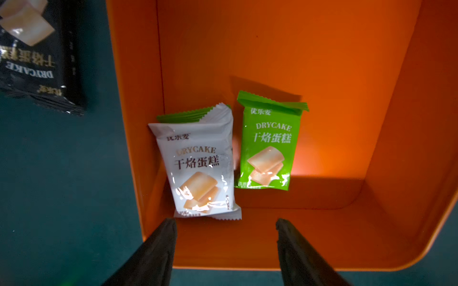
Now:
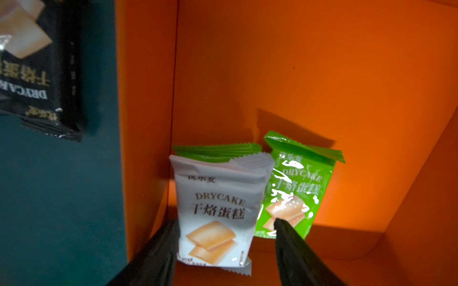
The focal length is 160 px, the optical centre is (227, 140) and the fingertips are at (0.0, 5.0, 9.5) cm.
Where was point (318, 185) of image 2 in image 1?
[289, 134]
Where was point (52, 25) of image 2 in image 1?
[55, 17]
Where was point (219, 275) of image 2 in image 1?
[214, 224]
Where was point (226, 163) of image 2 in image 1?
[198, 121]
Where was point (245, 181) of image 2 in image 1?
[212, 132]
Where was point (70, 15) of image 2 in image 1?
[67, 9]
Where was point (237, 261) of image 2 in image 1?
[225, 206]
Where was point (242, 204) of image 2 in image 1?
[214, 151]
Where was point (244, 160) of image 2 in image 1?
[210, 115]
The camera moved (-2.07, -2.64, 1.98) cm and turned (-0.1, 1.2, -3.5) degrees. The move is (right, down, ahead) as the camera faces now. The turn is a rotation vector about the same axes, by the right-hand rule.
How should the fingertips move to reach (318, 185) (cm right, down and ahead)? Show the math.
Match in image 1: (289, 134)
Lens distortion: small, but non-square pixels can throw off triangulation
Estimated depth ≈ 10.5 cm
Right of the camera ≈ 6.0 cm
Down from the camera ≈ 2.8 cm
From the fingertips = (right, down, depth) − fingertips = (6.0, 2.8, 10.5) − (0.0, 5.0, 9.5) = (6.0, -2.2, 1.0) cm
Between the fingers? no
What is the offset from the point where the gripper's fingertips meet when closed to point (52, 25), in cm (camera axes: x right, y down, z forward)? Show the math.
Match in image 1: (55, 17)
Lens distortion: small, but non-square pixels can throw off triangulation
Estimated depth ≈ 7.8 cm
Right of the camera ≈ -8.6 cm
Down from the camera ≈ -5.3 cm
From the fingertips = (right, down, depth) − fingertips = (-8.6, -5.3, 7.8) − (0.0, 5.0, 9.5) = (-8.6, -10.3, -1.7) cm
Between the fingers? no
